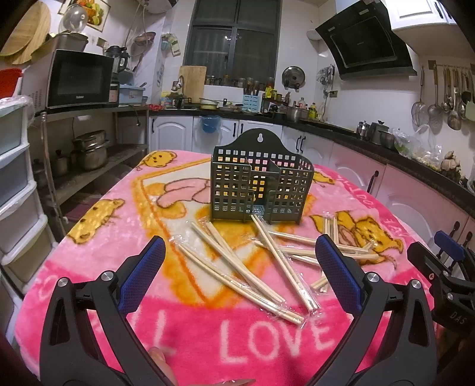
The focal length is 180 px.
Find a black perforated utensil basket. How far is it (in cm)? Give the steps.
Pixel: (251, 178)
Opposite edges: (210, 173), (312, 177)
Size in pixels = sqrt((312 - 210)^2 + (177 - 173)^2) = 102 px
Real size: about 17.6 cm
Depth = focal length * real size / size in pixels = 180 * 17.6 / 102 = 31.1 cm
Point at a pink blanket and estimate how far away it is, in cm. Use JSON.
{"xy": [213, 335], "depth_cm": 13.6}
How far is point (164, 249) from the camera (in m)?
0.109
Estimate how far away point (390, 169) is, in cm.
48.0
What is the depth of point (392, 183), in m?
0.470
